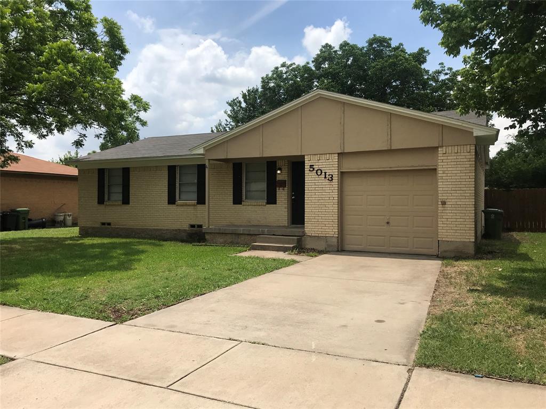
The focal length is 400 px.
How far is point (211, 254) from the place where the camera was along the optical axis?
10906 mm

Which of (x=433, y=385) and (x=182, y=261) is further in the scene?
(x=182, y=261)

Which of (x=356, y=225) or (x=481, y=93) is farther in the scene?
(x=356, y=225)

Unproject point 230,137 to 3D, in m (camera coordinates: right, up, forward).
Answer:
(-1.38, 2.20, 13.14)

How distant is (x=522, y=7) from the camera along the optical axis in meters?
6.11

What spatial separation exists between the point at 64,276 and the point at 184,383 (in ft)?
18.5

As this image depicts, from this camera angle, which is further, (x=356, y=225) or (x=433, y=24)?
(x=356, y=225)

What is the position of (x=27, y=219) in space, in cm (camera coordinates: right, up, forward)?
(-1323, -82, 2173)

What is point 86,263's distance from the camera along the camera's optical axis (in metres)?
9.59

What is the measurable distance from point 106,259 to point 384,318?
7.54 m

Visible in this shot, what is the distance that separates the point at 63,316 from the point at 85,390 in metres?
2.41

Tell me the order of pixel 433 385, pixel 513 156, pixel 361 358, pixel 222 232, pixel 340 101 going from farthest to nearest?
pixel 513 156 → pixel 222 232 → pixel 340 101 → pixel 361 358 → pixel 433 385

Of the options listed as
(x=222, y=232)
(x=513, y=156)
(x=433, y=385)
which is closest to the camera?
(x=433, y=385)

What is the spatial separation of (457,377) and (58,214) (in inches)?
1002

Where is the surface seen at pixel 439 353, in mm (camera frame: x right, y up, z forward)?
(1584, -1426, 3846)

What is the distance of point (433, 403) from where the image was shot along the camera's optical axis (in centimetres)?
300

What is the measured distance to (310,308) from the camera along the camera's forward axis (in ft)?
18.6

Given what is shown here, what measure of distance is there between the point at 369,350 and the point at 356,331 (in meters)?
0.59

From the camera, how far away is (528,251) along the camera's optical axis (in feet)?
36.7

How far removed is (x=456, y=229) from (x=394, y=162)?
2.34 m

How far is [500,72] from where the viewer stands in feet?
19.0

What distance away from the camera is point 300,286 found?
23.2 feet

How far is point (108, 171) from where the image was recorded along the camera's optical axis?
55.8ft
